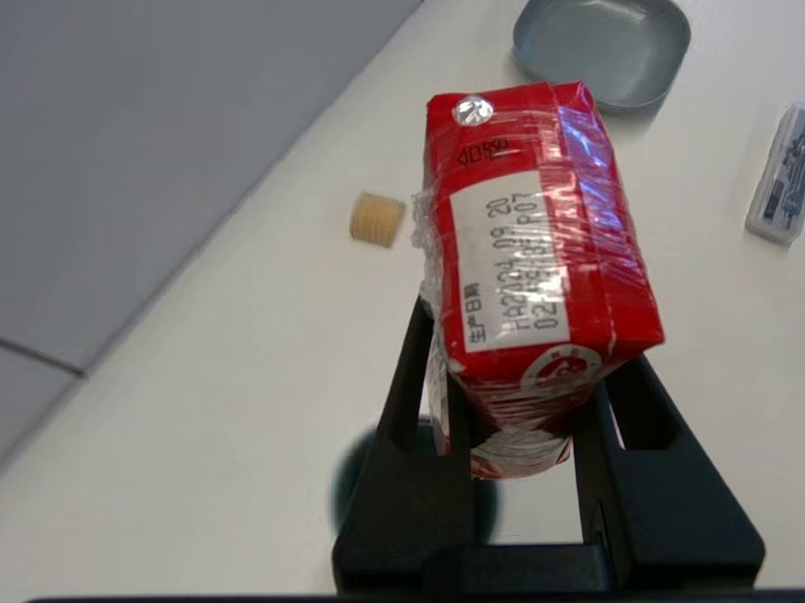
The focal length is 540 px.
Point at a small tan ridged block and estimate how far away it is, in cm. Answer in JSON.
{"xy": [377, 210], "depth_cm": 38.2}
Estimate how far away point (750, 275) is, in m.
0.40
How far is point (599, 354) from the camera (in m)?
0.07
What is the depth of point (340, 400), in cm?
34.8
